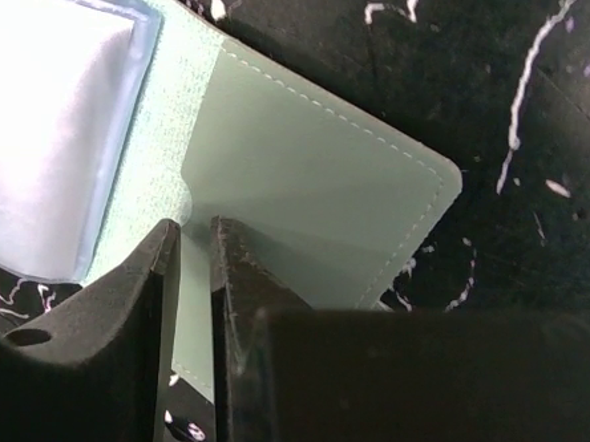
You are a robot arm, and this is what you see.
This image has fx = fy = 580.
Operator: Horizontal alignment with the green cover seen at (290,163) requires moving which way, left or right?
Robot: right
